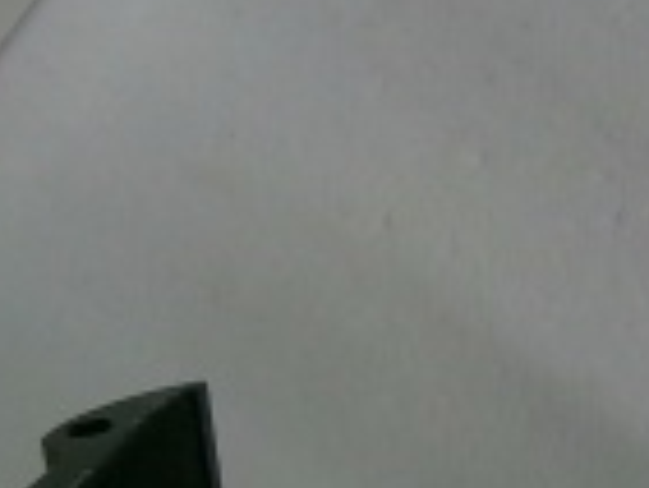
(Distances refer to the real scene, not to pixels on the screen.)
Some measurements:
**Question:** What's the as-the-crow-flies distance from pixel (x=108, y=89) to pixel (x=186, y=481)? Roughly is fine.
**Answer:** Around 4 inches.

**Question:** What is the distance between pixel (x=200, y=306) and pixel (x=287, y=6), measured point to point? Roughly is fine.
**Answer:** Around 2 inches.

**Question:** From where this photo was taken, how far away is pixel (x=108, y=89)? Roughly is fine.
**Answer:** Around 8 inches.

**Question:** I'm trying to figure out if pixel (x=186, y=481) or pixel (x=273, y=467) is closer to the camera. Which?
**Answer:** Pixel (x=186, y=481).

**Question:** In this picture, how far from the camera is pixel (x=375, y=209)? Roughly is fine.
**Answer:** Around 7 inches.

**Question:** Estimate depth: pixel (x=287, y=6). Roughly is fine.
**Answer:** Around 7 inches.

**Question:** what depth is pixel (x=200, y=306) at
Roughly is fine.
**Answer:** Around 7 inches.

